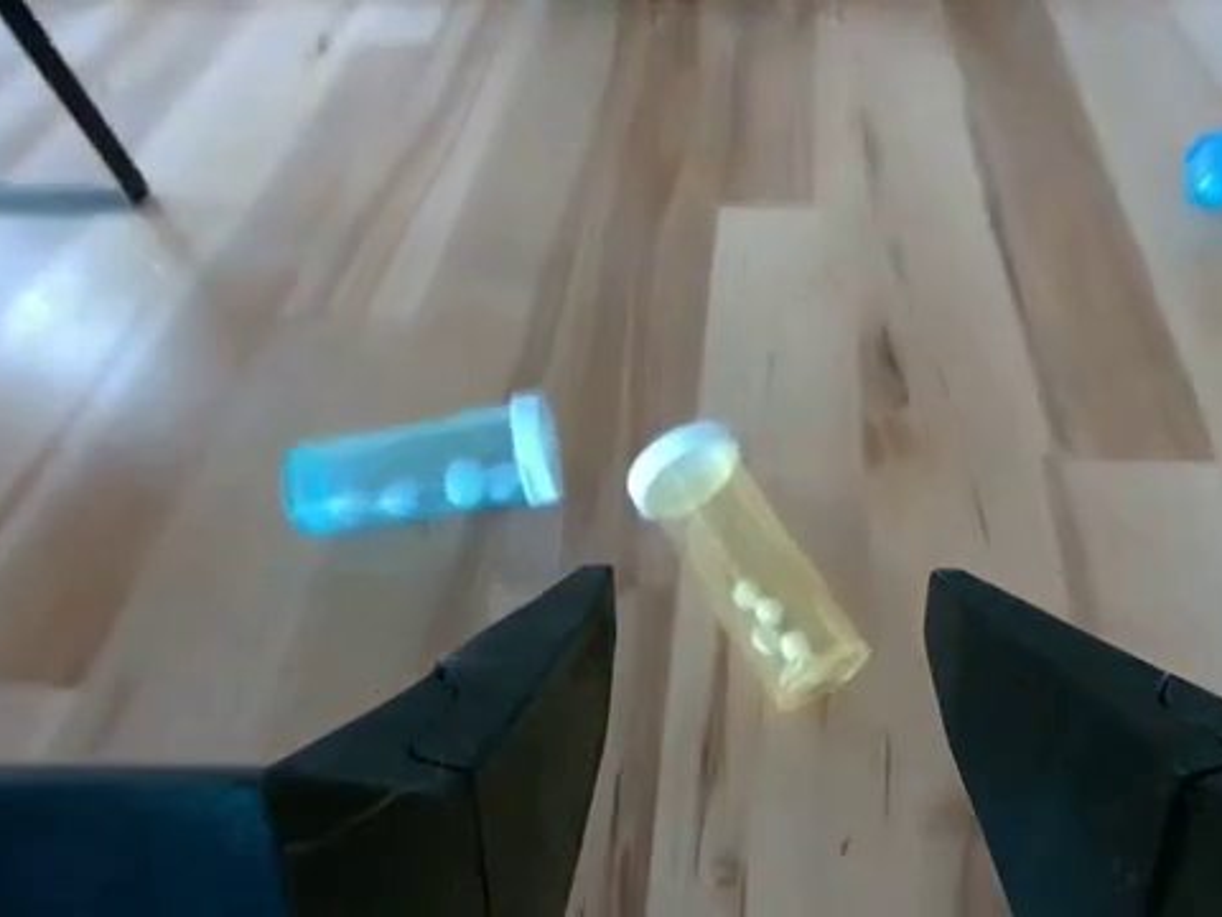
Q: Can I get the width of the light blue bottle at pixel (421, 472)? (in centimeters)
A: approx. 2.3 cm
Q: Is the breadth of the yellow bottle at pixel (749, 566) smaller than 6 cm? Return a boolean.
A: true
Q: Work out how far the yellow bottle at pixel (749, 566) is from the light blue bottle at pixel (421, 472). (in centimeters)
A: approx. 8.3 cm
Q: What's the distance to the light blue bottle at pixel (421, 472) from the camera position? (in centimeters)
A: approx. 20.0 cm
